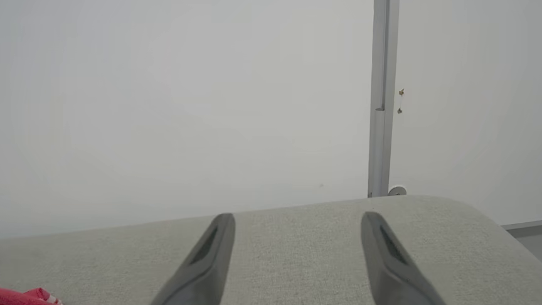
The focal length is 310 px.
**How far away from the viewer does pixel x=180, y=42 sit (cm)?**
52.3

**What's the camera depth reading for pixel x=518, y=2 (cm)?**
56.4

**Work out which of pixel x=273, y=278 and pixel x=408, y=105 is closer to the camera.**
pixel x=273, y=278

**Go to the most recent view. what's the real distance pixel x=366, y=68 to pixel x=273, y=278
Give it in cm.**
40.9

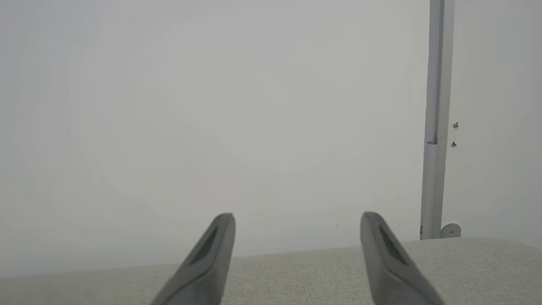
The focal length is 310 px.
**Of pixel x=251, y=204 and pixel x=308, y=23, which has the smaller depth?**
pixel x=308, y=23

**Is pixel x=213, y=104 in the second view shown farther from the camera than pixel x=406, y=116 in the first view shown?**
No

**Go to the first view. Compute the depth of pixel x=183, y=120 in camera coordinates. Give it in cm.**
56.6

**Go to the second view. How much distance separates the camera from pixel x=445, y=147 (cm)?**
55.4

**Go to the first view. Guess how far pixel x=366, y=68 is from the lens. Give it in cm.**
56.3

